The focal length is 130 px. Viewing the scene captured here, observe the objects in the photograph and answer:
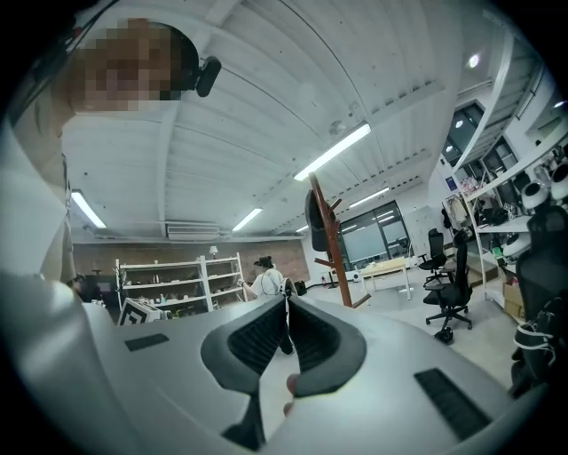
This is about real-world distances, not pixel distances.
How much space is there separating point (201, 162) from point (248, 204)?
5.154 feet

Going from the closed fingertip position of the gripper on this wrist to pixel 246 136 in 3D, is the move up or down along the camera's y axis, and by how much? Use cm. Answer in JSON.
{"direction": "up", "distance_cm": 121.6}

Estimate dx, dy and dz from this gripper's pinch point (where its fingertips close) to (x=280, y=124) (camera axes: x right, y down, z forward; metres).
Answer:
(-0.079, -1.328, 1.256)

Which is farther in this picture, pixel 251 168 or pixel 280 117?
pixel 251 168

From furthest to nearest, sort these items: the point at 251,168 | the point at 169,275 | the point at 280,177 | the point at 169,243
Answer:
the point at 169,243 > the point at 169,275 > the point at 280,177 > the point at 251,168

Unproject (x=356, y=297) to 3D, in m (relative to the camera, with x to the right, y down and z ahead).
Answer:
(1.911, 1.859, 3.294)

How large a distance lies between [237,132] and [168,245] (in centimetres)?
349.5

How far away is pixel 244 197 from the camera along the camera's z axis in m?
2.748

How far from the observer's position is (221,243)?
13.318 feet

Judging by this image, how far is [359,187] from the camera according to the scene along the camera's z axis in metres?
3.287

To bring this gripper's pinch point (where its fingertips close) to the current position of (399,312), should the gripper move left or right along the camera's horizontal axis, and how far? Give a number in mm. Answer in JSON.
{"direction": "right", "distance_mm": 1990}

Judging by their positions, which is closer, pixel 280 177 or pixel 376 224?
pixel 280 177

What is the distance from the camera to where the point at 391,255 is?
14.174 feet

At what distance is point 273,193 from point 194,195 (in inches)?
61.01

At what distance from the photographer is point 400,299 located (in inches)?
84.87

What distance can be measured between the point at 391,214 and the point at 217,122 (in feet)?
18.761

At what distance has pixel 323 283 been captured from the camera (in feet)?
18.628

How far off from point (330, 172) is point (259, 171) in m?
1.432

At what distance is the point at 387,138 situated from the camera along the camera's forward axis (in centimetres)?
174.1

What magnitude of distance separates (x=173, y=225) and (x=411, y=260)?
703.0 centimetres

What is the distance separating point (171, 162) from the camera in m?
1.345

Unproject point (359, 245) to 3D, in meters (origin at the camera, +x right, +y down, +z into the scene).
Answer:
(2.961, 0.612, 5.123)

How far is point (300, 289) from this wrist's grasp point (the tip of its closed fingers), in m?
5.461

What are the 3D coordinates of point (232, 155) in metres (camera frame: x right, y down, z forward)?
(-0.771, -1.044, 1.621)

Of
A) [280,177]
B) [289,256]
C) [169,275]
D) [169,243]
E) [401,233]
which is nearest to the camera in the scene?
[280,177]

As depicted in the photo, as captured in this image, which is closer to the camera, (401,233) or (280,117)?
(280,117)

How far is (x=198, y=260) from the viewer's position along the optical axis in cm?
291.6
